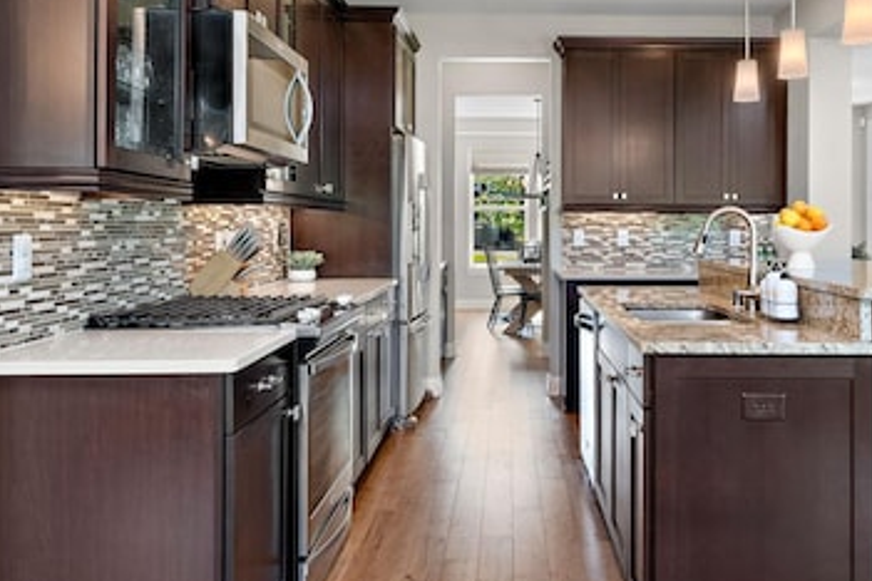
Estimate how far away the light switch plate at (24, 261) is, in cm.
215.0
